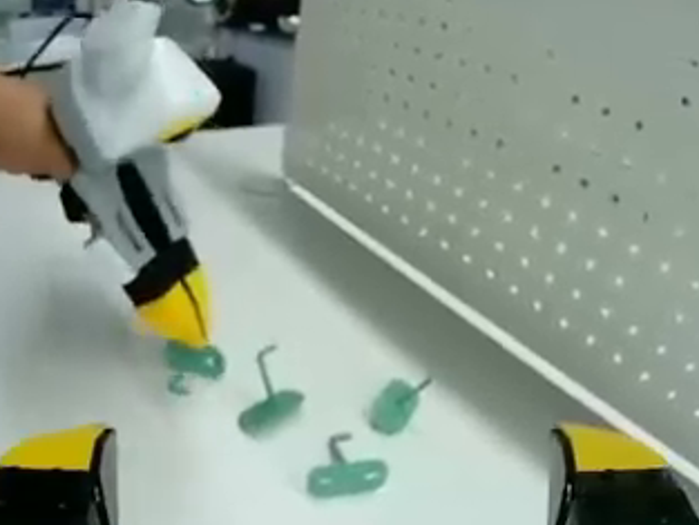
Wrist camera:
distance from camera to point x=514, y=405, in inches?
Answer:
12.6 inches.
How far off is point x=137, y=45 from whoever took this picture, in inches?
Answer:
7.5 inches.
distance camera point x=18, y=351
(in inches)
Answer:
10.7 inches.
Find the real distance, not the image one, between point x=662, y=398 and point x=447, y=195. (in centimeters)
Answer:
24.2 centimeters.
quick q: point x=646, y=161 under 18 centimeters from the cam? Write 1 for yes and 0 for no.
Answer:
0
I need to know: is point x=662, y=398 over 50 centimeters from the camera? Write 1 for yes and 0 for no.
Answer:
0
